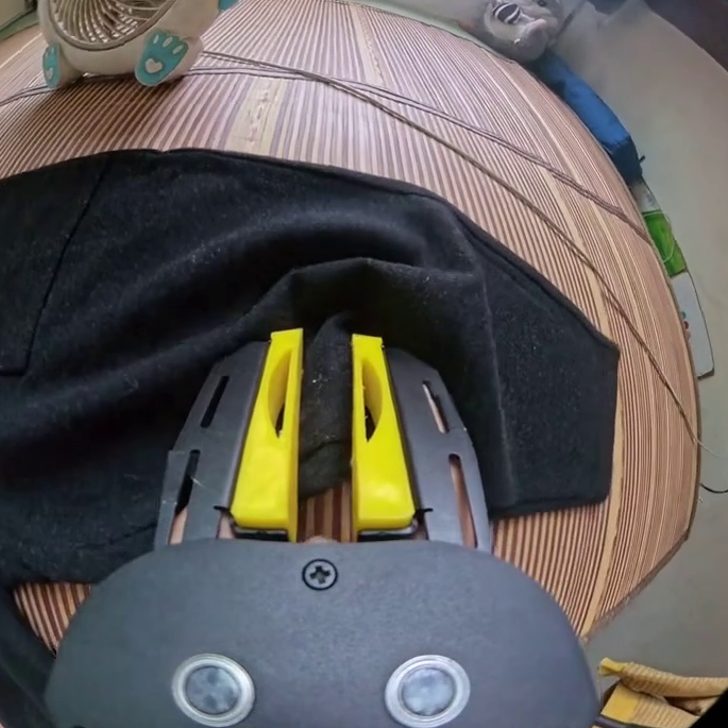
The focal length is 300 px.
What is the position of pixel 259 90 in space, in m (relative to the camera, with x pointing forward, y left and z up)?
(0.229, 0.106, 0.299)

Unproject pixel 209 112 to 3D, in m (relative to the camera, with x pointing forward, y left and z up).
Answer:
(0.203, 0.146, 0.248)

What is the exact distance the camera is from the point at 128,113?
17.4 cm

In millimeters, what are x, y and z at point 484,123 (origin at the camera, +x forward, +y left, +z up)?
(349, -196, 360)

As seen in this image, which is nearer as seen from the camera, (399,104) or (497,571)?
(497,571)

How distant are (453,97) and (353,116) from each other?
241 mm

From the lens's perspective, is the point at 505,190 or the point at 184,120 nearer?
the point at 184,120

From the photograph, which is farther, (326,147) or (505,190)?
(505,190)

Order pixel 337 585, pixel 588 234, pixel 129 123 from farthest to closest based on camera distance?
pixel 588 234
pixel 129 123
pixel 337 585

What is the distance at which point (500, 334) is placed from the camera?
0.220 meters

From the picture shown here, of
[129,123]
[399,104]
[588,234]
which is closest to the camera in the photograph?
[129,123]

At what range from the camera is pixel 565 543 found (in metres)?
0.217

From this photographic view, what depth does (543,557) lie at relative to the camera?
204 mm

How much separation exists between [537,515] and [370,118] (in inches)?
16.45

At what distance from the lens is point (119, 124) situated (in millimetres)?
169

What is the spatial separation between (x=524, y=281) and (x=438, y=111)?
0.282m

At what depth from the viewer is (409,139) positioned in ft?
0.887

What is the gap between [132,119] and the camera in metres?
0.174

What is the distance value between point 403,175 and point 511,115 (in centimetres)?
41.0

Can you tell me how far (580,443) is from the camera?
23.4 centimetres

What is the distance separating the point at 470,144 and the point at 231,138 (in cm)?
29.1

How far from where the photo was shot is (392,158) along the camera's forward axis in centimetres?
25.2

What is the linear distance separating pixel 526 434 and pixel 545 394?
1.65 inches
